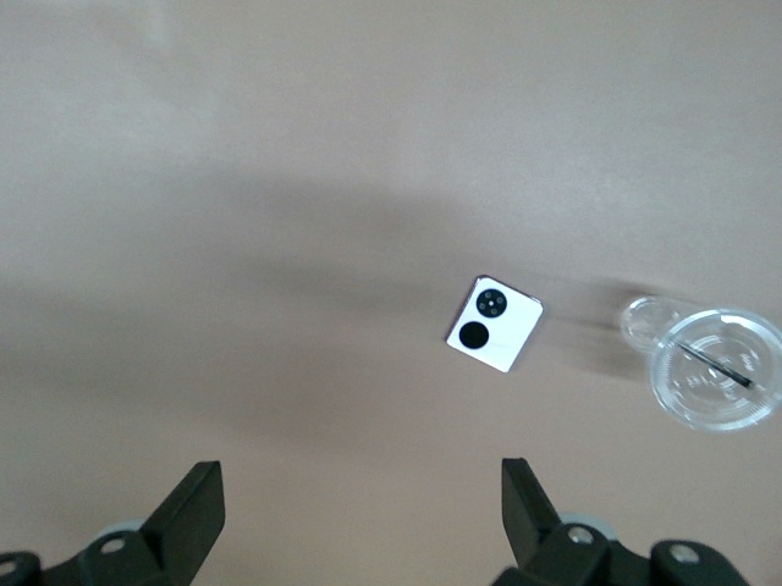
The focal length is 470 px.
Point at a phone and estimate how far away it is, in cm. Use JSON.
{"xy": [497, 318], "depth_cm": 51.2}
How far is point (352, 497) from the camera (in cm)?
58.6
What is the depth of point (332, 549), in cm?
60.7
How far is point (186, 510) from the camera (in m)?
0.12
